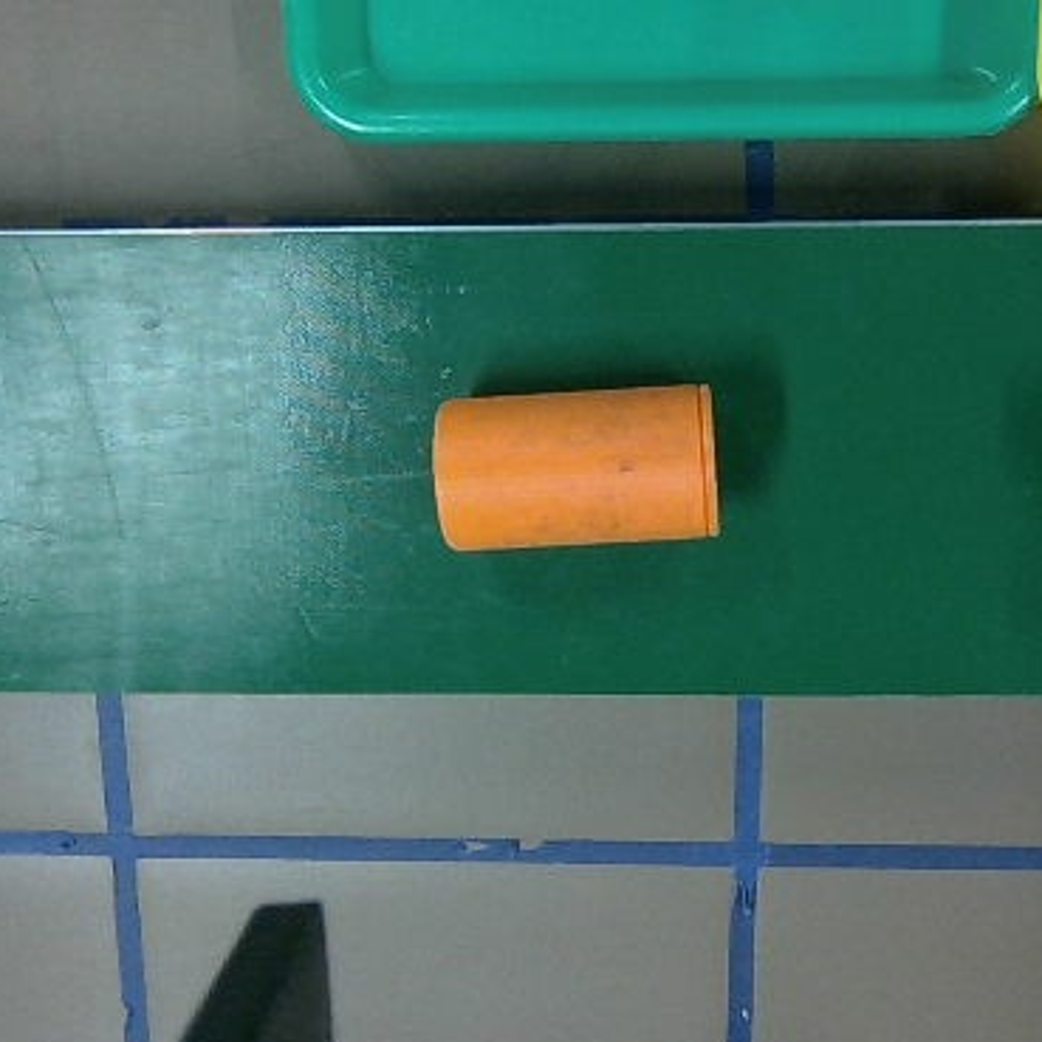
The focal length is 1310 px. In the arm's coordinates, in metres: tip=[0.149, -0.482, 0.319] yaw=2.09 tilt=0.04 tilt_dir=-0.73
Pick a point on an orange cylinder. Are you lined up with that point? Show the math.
Orange cylinder: pixel (574, 467)
Spot straight below the gripper: (695, 532)
Offset right in the picture ≈ -0.034 m
Offset up in the picture ≈ 0.027 m
Picture right, in the arm's axes = (cos(yaw), sin(yaw)) = (cos(2.09), sin(2.09)) = (-0.496, 0.868)
Picture up, in the arm's axes = (-sin(yaw), cos(yaw)) = (-0.868, -0.496)
Move = offset right × picture right + offset up × picture up = -0.034 × (-0.496, 0.868) + 0.027 × (-0.868, -0.496) = (-0.007, -0.043) m
New position = tip + move = (0.149, -0.482) + (-0.007, -0.043) = (0.142, -0.525) m
Length of the move = √((-0.007)² + (-0.043)²) = 0.044 m
Lined up (within 0.02 m)? 0.044 ≥ 0.02, so no
